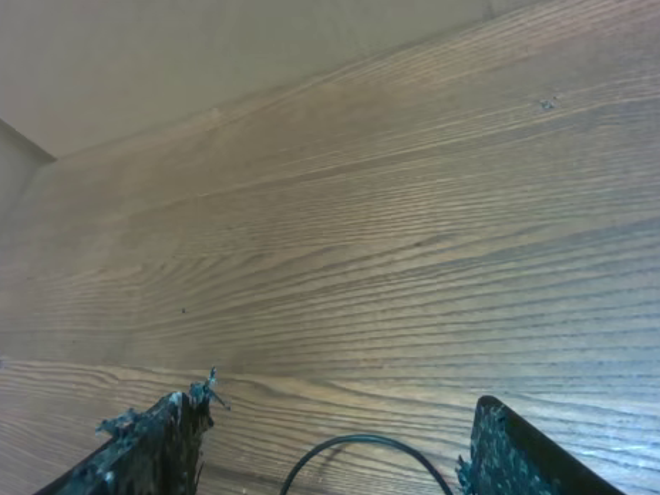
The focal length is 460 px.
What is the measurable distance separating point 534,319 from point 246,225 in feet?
0.992

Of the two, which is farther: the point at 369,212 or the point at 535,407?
the point at 369,212

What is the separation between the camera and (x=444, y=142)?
0.406 m

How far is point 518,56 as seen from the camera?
0.413 meters

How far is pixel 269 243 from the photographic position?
456 millimetres

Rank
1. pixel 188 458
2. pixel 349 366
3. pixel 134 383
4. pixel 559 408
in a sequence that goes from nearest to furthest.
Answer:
pixel 188 458
pixel 559 408
pixel 349 366
pixel 134 383

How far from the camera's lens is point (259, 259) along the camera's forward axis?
0.453 m

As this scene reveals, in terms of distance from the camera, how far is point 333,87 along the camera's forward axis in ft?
1.765

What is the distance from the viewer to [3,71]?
70.3 centimetres

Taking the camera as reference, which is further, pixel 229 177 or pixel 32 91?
pixel 32 91

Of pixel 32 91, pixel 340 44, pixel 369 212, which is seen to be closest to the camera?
pixel 369 212

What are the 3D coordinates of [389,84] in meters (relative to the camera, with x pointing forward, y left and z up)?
(0.488, -0.063, 0.173)

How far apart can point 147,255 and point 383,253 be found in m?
0.319

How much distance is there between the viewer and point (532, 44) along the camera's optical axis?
41.1cm

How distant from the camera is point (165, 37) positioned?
1.893ft

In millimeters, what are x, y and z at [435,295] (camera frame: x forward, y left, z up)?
(337, -78, -35)

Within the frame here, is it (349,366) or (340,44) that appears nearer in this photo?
(349,366)

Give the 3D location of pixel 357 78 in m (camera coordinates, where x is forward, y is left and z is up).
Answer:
(0.521, -0.032, 0.191)

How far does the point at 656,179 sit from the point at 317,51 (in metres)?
0.386

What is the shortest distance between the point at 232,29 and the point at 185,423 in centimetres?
55.1

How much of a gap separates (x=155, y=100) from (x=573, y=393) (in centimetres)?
65.2

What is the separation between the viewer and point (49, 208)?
78.8cm

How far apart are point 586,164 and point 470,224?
0.092m
